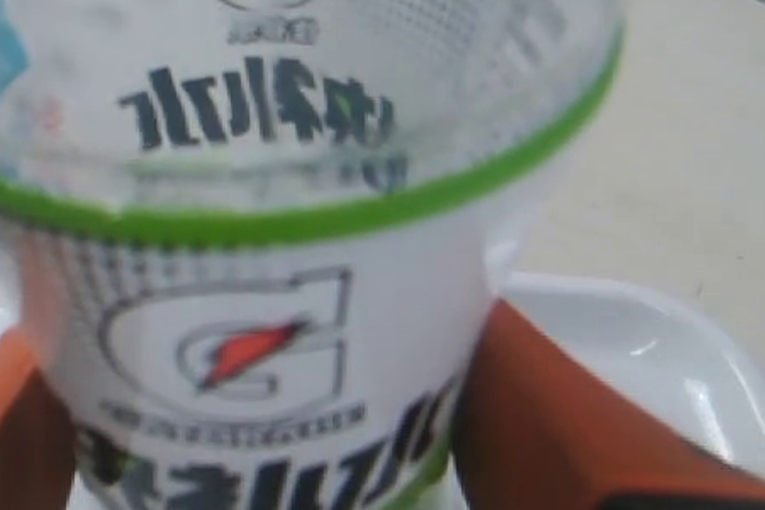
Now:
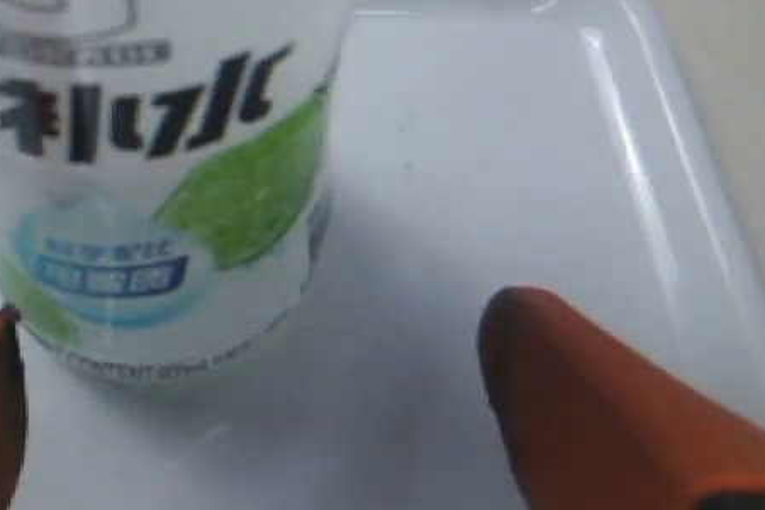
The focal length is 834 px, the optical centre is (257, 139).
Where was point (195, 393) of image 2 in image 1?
out of view
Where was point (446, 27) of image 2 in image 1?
hidden
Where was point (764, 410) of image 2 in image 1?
out of view
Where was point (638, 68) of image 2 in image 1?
[751, 429]
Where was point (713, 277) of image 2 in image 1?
out of view
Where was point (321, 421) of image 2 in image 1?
out of view
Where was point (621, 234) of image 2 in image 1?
out of view
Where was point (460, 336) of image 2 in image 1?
out of view
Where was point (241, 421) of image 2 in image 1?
out of view
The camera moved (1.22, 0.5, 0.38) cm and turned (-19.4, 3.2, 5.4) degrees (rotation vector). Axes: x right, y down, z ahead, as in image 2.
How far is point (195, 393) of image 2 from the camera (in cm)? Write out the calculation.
Match in image 1: out of view, so can't triangulate
Estimated depth ≈ 17.5 cm
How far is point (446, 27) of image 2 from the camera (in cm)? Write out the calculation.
Match in image 1: hidden, so can't triangulate
Estimated depth ≈ 22.8 cm
